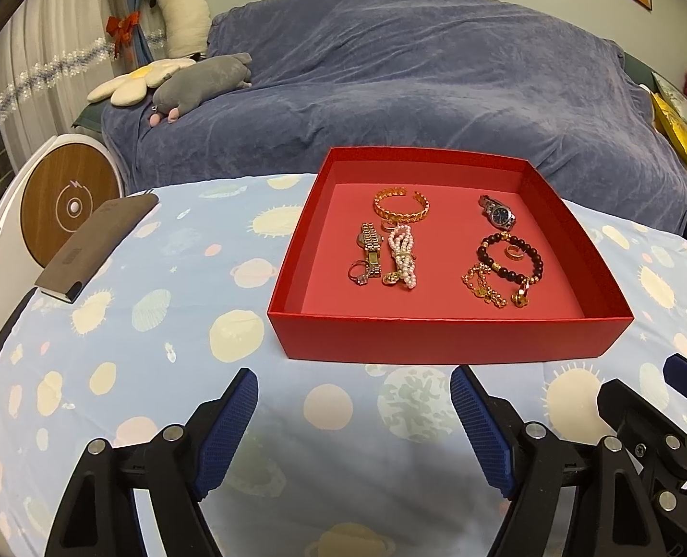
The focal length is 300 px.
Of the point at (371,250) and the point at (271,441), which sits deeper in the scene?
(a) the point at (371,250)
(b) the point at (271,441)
(a)

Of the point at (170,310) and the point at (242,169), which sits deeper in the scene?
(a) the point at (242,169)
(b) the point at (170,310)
(a)

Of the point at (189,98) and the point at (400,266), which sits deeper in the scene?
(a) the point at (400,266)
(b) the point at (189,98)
(b)

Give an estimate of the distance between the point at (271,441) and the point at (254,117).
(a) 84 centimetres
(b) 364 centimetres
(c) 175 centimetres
(a)

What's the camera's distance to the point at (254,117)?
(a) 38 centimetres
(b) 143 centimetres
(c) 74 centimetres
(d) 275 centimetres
(c)

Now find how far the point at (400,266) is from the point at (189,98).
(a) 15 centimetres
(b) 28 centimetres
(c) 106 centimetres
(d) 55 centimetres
(c)

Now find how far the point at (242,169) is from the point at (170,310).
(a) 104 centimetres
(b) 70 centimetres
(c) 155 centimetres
(b)

